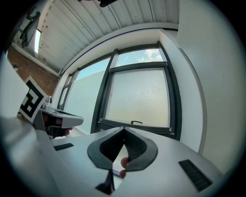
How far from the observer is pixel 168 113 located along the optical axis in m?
0.51

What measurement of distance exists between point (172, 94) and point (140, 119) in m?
0.42

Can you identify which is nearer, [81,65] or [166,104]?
[166,104]

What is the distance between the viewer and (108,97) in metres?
0.81

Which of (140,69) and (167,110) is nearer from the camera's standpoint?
(167,110)

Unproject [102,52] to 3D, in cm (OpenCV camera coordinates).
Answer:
(-55.6, -115.7, 120.1)

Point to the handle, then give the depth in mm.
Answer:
(132, 122), 589 mm

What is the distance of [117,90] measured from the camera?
825 mm

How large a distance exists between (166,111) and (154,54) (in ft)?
3.29

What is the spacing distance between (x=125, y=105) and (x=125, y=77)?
1.380 feet

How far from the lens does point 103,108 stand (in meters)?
0.73

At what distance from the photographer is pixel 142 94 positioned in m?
0.68

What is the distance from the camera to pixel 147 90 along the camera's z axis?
67.6 cm

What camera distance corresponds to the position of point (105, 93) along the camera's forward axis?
0.78 meters

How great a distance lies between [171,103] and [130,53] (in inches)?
46.86

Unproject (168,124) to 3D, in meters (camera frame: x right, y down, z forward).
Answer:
(0.437, 0.259, 0.472)

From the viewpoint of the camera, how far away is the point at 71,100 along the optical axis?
1.27 meters

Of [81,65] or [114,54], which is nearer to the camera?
[114,54]
